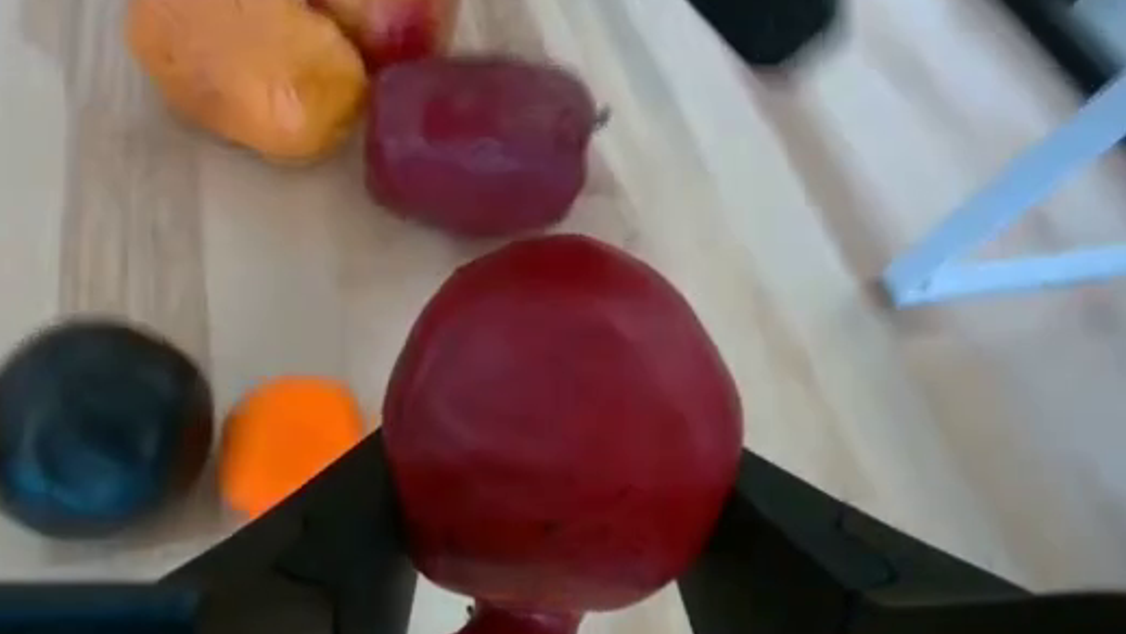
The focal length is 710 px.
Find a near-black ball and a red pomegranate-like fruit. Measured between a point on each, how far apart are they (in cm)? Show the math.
Near-black ball: at (92, 426), depth ≈ 16.4 cm
Red pomegranate-like fruit: at (565, 428), depth ≈ 7.4 cm
Gap across the image ≈ 10.0 cm
Depth gap = 16.4 - 7.4 = 9.0 cm
Straight-line distance = sqrt(gap across the image^2 + depth gap^2) = sqrt(10.0^2 + 9.0^2) = 13.5 cm
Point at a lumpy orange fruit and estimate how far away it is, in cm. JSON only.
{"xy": [244, 53], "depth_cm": 24.1}
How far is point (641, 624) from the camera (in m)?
0.211
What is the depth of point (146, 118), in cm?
27.4
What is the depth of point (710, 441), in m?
0.076
